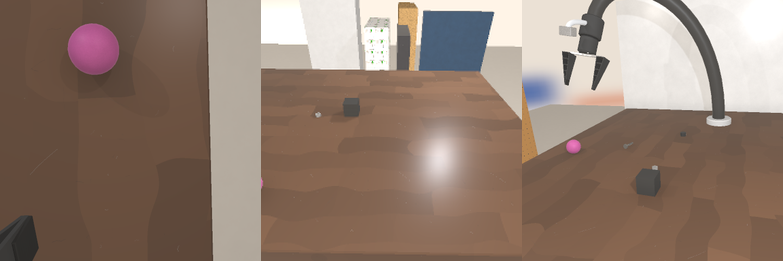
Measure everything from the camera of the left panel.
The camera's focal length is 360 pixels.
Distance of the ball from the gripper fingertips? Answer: 16.9 cm
